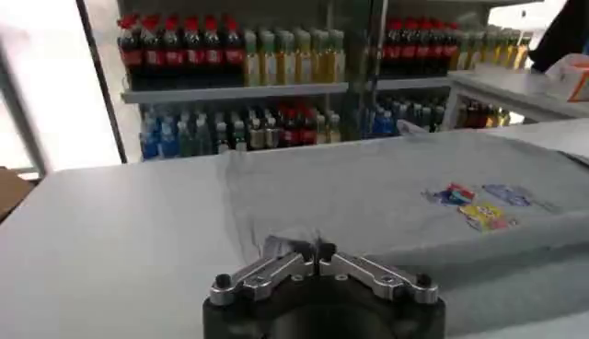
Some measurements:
Question: Range to the point at (2, 239) in millimeters? Leave out the unit.
Answer: 325

Question: State how much farther from the camera the point at (38, 122) is than the point at (559, 70). [millimeters] Leave out the unit.
Answer: 730

Question: From this vantage point, how far off is the point at (113, 151) in millimeters? Leave out the unit.
Answer: 1807

Question: Has the point at (369, 247) got more than 200 mm of space between it and the camera? Write 1 for yes and 0 for no.
Answer: 1

